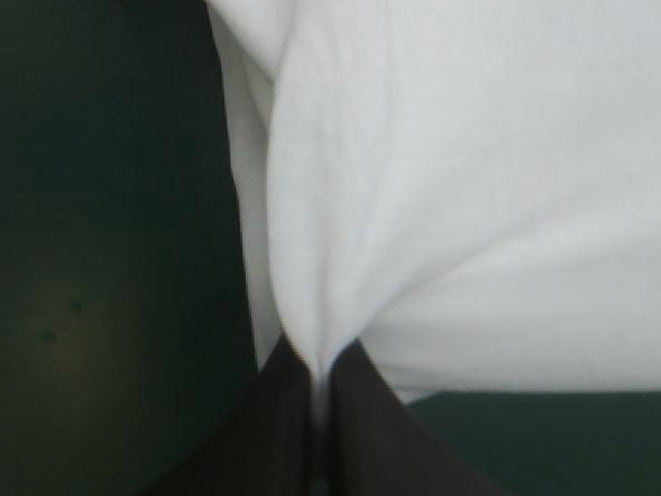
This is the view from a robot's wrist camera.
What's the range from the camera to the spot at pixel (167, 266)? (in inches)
7.4 inches.
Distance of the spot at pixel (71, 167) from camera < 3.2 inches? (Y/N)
N.
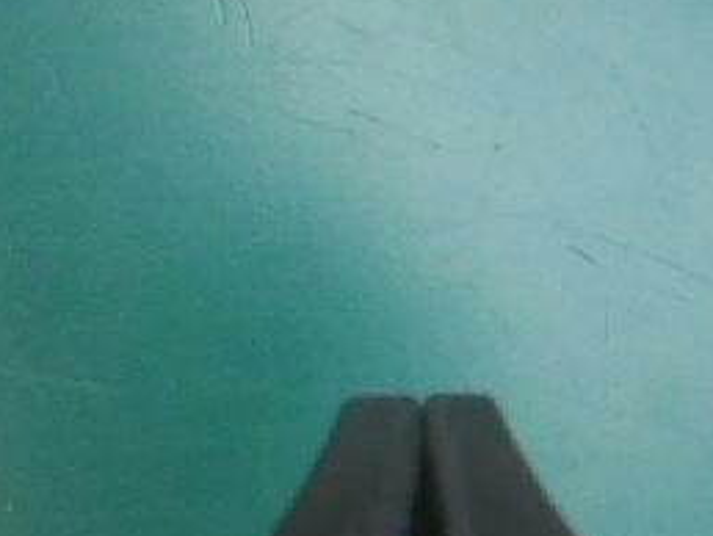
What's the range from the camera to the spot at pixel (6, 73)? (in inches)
12.0 inches.
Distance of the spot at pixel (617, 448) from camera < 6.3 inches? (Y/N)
N.
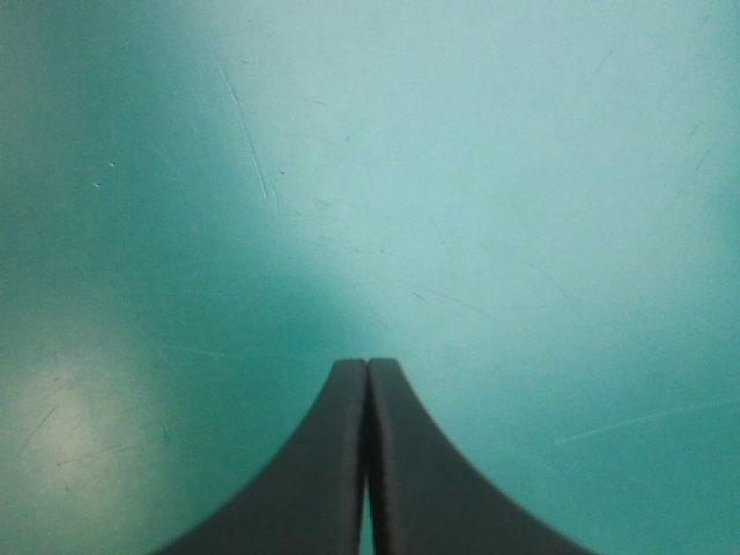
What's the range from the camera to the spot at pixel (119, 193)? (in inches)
11.8 inches.
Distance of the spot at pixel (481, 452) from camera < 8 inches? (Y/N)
N.
